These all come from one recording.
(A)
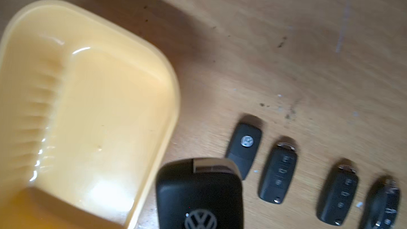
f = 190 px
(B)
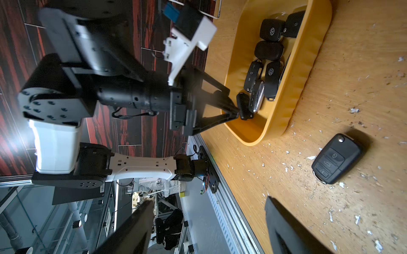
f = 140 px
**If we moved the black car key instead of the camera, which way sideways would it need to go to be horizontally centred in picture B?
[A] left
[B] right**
A

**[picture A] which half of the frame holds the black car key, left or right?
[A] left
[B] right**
B

